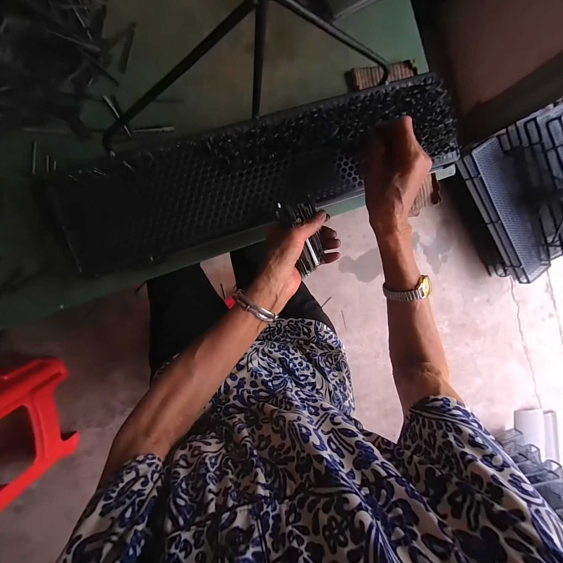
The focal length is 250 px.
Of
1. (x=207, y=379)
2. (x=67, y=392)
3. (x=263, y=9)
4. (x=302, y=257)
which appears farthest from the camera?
(x=67, y=392)

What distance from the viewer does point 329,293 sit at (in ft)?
3.55

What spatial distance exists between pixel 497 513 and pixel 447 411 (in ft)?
0.33

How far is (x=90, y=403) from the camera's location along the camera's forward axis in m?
0.99

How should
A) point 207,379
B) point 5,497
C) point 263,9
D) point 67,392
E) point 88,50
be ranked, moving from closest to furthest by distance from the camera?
point 263,9, point 207,379, point 88,50, point 5,497, point 67,392

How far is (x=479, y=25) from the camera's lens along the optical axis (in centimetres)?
88.2

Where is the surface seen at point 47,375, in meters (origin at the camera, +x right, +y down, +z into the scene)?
(-0.817, 0.326, 0.857)

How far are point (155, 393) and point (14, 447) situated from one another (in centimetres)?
123.3

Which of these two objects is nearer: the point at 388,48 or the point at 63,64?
the point at 63,64

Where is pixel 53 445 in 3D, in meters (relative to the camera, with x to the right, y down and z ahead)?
(-0.761, 0.549, 0.821)

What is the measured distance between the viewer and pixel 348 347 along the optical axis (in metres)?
1.14

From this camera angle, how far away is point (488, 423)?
4.306ft

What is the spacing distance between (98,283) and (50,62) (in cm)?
33.2

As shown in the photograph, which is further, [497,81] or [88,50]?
[497,81]

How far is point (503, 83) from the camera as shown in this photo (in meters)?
0.94

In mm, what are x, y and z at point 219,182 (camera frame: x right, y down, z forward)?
(-88, -141, 350)

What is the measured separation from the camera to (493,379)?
1.31m

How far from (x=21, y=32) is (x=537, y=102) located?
4.799 ft

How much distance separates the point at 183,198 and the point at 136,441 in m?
0.30

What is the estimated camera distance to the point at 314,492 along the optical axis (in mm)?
193

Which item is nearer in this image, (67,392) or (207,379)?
(207,379)

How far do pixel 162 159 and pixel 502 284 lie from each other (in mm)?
1622

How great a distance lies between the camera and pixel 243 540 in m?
0.16
